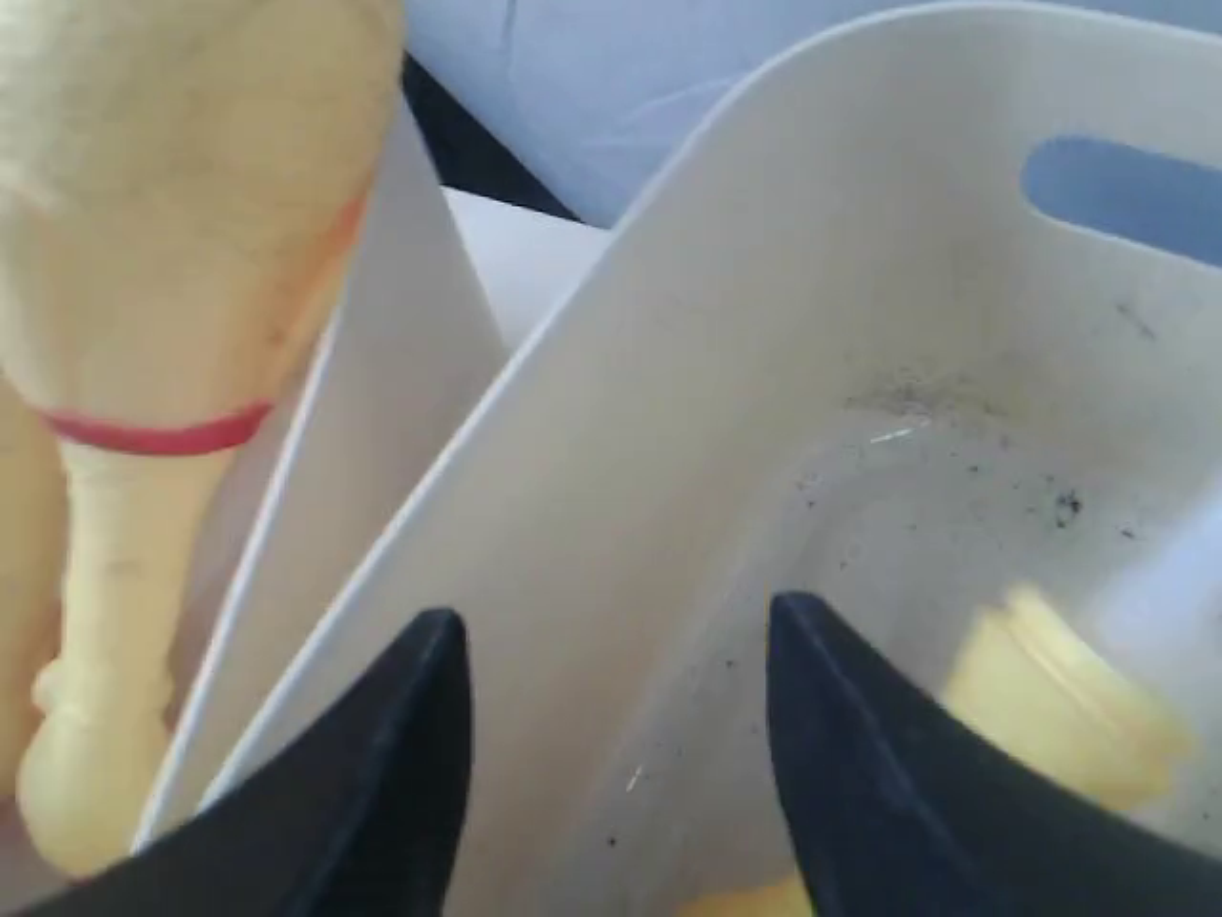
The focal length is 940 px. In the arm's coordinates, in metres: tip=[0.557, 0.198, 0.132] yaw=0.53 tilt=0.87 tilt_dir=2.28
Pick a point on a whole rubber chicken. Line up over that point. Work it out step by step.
Whole rubber chicken: at (193, 142)
Where the gripper would land: (715, 815)
Error right in the image ≈ -0.072 m
Error up in the image ≈ 0.092 m
Image right, in the arm's axes = (cos(yaw), sin(yaw)) = (cos(0.53), sin(0.53)) = (0.863, 0.506)
Image up, in the arm's axes = (-sin(yaw), cos(yaw)) = (-0.506, 0.863)
Move = error right × image right + error up × image up = -0.072 × (0.863, 0.506) + 0.092 × (-0.506, 0.863) = (-0.109, 0.043) m
New position = tip + move = (0.557, 0.198) + (-0.109, 0.043) = (0.448, 0.241) m
Length of the move = √((-0.109)² + 0.043²) = 0.117 m
Lined up before moving (within 0.02 m)? 0.117 ≥ 0.02, so no
